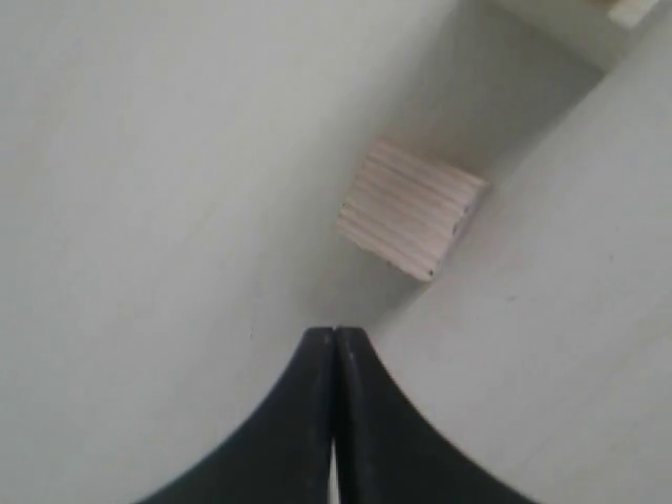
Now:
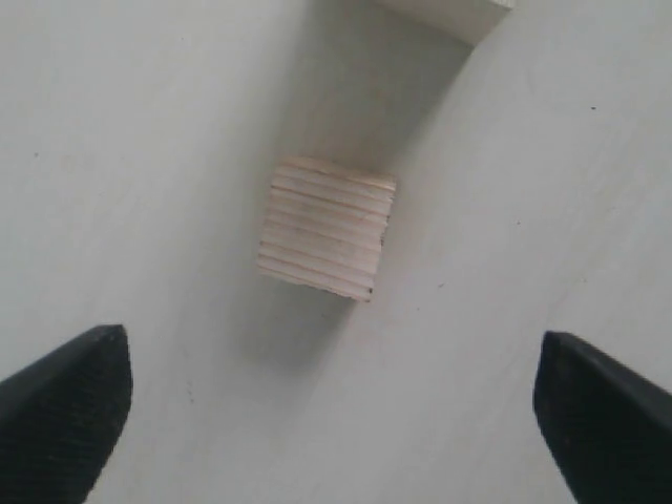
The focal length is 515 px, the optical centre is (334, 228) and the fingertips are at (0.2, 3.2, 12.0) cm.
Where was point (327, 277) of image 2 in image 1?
[393, 250]
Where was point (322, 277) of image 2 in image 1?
[389, 249]
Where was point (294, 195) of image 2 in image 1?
[385, 169]
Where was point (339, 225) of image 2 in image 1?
[418, 205]
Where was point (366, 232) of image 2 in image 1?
[442, 217]
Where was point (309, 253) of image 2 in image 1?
[383, 224]
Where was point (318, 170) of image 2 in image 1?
[414, 152]
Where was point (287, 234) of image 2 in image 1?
[368, 202]
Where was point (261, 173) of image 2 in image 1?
[363, 151]
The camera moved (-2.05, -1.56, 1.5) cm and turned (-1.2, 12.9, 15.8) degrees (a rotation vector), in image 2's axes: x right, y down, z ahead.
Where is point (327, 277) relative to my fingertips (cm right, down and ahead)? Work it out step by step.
Match in image 1: (393, 250)
Lens distortion: small
Corrected for the turn = (393, 250) rotated by (1.2, -12.9, -15.8) degrees = (280, 238)
Disparity in x = 280 − 327 = -47 px
Pixels from centre = 280 − 334 = -54 px
Depth = (focal length × move right − pixels from centre × move ahead) / disparity = (515 × (-2.05) − (-54) × 1.5) / (-47) = (-1055.75 − (-81)) / (-47) = -974.75 / (-47) = 20.7 cm
Right of the camera = (x − centre x) × depth / focal length = (327 − 334) × 20.7 / 515 = -0.3 cm
Down from the camera = (y − centre y) × depth / focal length = (277 − 228) × 20.7 / 515 = 2.0 cm
Offset = (right, down, depth) − fingertips = (-0.3, 2.0, 20.7) − (0.2, 3.2, 12.0) = (-0.5, -1.2, 8.7) cm
Would closing now pinch that exact spot? no
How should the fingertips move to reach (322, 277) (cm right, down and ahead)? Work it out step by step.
Match in image 1: (389, 249)
Lens distortion: small
Corrected for the turn = (389, 249) rotated by (1.2, -12.9, -15.8) degrees = (276, 238)
Disparity in x = 276 − 322 = -46 px
Pixels from centre = 276 − 334 = -58 px
Depth = (focal length × move right − pixels from centre × move ahead) / disparity = (515 × (-2.05) − (-58) × 1.5) / (-46) = (-1055.75 − (-87)) / (-46) = -968.75 / (-46) = 21.1 cm
Right of the camera = (x − centre x) × depth / focal length = (322 − 334) × 21.1 / 515 = -0.5 cm
Down from the camera = (y − centre y) × depth / focal length = (277 − 228) × 21.1 / 515 = 2.0 cm
Offset = (right, down, depth) − fingertips = (-0.5, 2.0, 21.1) − (0.2, 3.2, 12.0) = (-0.7, -1.2, 9.1) cm
Would closing now pinch that exact spot? no
